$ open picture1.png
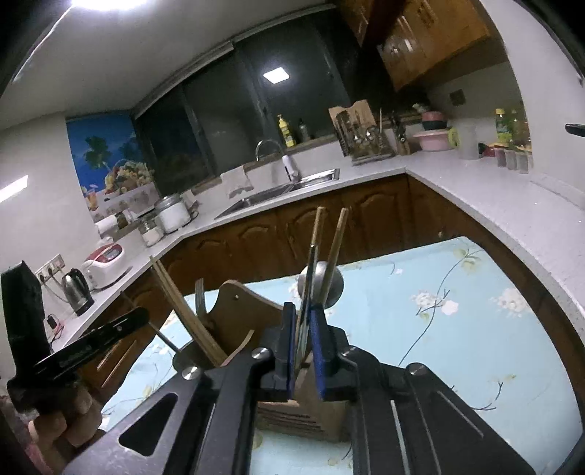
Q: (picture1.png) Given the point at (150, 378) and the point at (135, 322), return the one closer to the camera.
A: the point at (135, 322)
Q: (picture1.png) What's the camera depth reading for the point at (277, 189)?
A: 1541 mm
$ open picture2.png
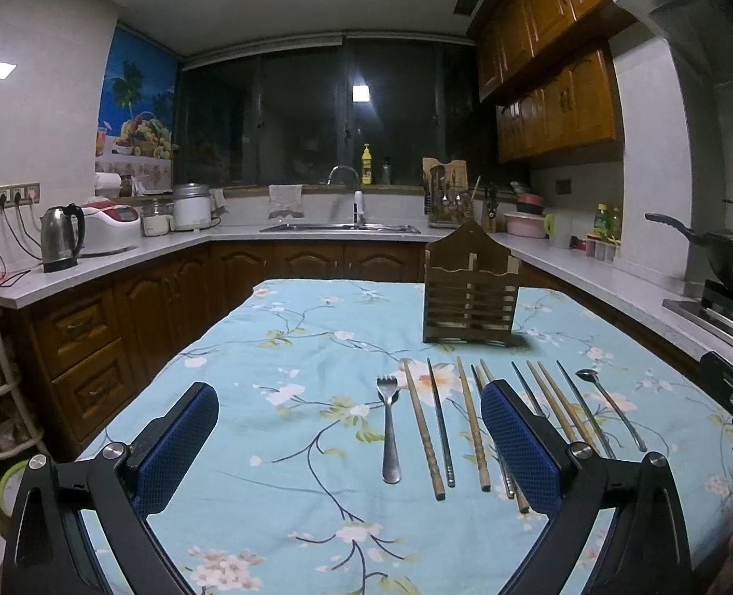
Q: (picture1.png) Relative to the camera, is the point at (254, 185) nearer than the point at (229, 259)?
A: no
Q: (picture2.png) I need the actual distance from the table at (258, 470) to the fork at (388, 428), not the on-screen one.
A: 130 mm
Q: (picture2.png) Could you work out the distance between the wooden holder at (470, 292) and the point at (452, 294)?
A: 27 mm
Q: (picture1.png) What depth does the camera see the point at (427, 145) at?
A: 1133 mm
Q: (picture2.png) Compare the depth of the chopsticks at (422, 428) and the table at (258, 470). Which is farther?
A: the chopsticks
